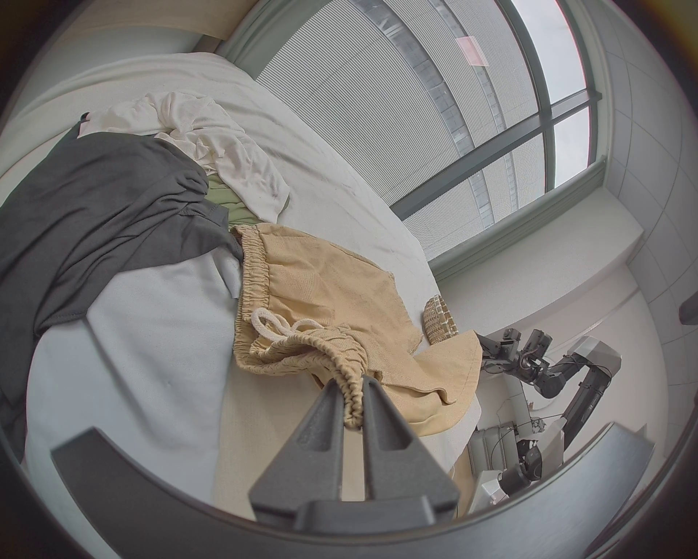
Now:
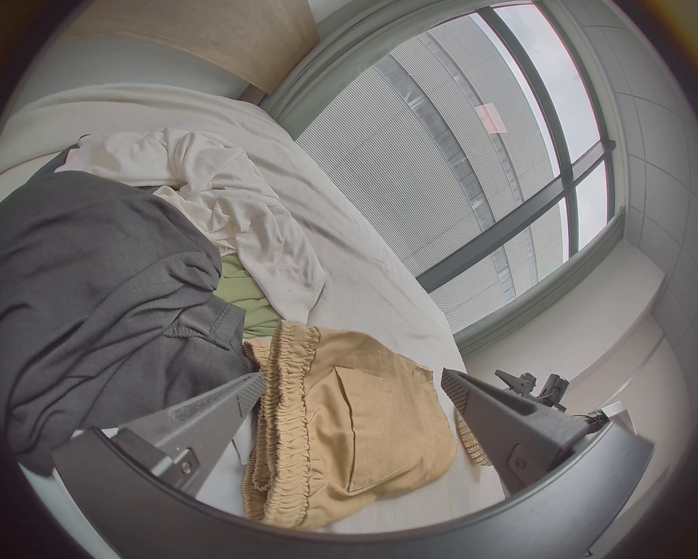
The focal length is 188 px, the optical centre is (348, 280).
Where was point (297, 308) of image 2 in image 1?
[267, 210]
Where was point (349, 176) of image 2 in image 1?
[314, 108]
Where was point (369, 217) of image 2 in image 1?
[338, 147]
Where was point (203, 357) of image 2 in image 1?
[204, 225]
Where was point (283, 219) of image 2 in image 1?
[249, 146]
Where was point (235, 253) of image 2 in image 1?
[216, 173]
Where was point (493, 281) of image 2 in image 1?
[466, 209]
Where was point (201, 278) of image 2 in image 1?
[197, 185]
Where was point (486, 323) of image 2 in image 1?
[460, 250]
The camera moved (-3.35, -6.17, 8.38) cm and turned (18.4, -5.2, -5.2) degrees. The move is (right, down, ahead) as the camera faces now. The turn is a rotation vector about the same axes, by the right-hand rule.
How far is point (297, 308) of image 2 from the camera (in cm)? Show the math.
Match in image 1: (267, 210)
Lens distortion: too large to triangulate
Depth by eye ≈ 23.2 cm
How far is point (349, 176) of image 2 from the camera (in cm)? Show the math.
Match in image 1: (314, 108)
Lens distortion: too large to triangulate
Depth by eye ≈ 103.4 cm
